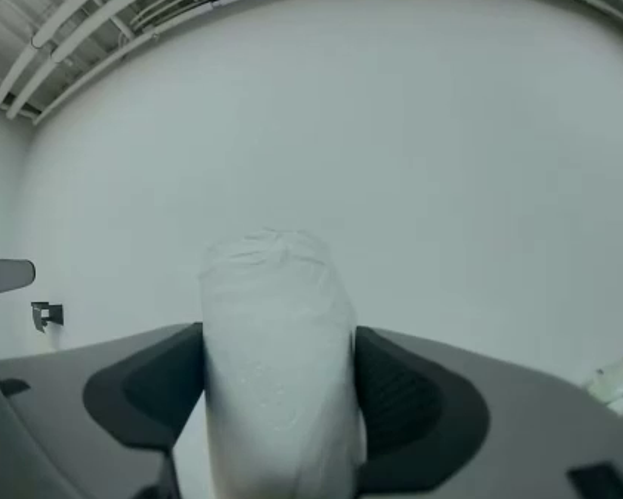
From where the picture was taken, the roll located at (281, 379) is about 0.076 metres away.
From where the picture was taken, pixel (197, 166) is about 0.623 metres away.
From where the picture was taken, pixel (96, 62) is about 0.871 metres away.
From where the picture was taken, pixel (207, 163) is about 0.618 metres away.
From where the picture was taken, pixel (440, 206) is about 0.521 metres away.
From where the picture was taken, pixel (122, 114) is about 0.713 metres away.
